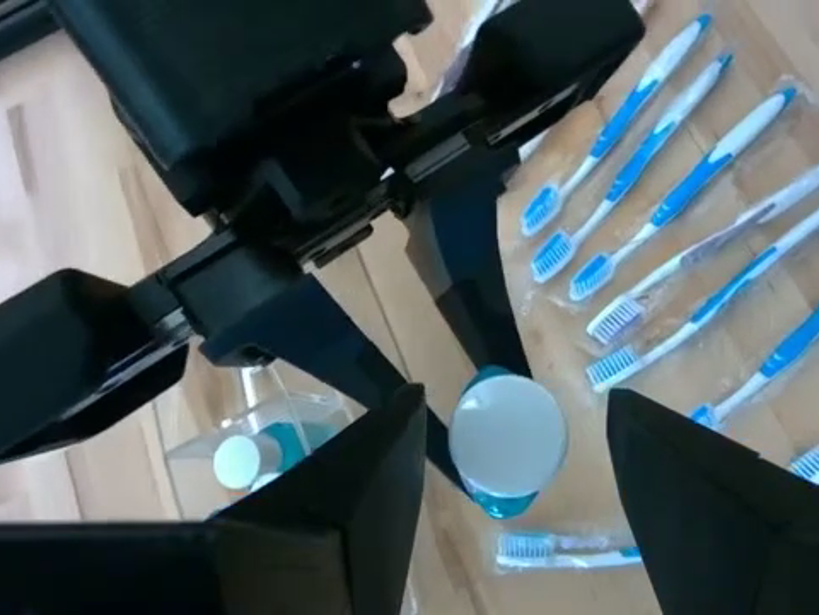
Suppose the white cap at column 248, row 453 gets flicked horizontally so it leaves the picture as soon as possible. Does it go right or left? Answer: left
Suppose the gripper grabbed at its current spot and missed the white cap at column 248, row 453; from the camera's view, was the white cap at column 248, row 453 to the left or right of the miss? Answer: left
